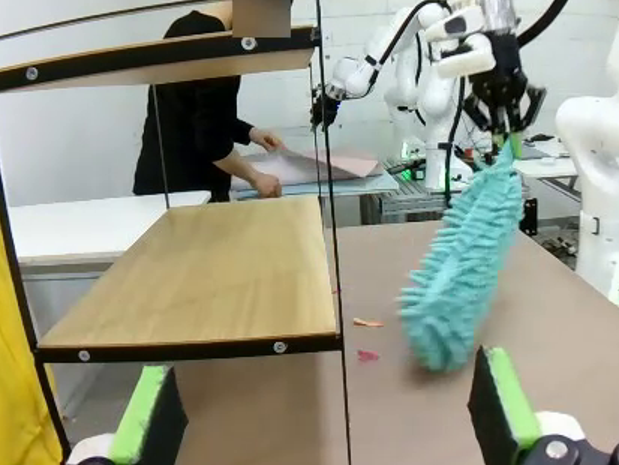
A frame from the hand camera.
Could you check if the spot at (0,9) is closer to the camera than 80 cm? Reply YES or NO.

NO

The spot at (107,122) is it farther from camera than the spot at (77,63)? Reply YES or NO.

YES

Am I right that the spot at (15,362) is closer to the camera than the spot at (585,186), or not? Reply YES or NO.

YES

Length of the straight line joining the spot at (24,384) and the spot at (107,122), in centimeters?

around 252.2 cm

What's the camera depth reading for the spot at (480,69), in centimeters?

around 60.8 cm

